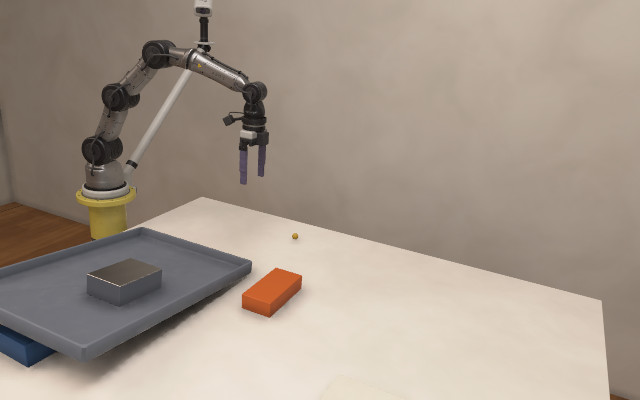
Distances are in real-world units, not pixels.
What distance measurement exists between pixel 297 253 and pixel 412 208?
3.221 feet

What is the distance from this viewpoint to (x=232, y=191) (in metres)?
2.789

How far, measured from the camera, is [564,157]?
79.03 inches

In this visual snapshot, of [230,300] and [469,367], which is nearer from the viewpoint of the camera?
[469,367]

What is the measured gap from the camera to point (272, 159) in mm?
2614

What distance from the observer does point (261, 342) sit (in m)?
1.102

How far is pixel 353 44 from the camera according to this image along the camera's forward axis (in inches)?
88.63

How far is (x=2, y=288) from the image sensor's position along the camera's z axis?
43.66 inches

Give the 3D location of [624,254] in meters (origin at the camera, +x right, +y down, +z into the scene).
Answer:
(1.210, 0.217, 2.013)

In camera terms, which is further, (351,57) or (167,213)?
(351,57)

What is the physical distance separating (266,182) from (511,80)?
1.292 m

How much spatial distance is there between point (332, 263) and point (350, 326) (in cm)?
31.1

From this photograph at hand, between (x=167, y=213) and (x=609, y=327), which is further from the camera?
(x=609, y=327)

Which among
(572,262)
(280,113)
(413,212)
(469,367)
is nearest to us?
(469,367)

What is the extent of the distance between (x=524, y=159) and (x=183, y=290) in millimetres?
1499

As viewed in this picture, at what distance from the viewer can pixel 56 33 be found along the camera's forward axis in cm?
303.0

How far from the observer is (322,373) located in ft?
3.351

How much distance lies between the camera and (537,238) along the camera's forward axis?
2.143 m

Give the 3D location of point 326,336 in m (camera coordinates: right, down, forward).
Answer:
(0.015, 0.307, 1.139)

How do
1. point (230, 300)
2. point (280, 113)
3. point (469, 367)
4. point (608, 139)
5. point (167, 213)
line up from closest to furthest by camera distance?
1. point (469, 367)
2. point (230, 300)
3. point (167, 213)
4. point (608, 139)
5. point (280, 113)

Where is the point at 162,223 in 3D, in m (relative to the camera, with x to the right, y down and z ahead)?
(-0.512, 0.076, 1.648)

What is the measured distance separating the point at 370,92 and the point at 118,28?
1520 mm

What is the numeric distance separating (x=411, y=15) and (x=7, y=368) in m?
1.855
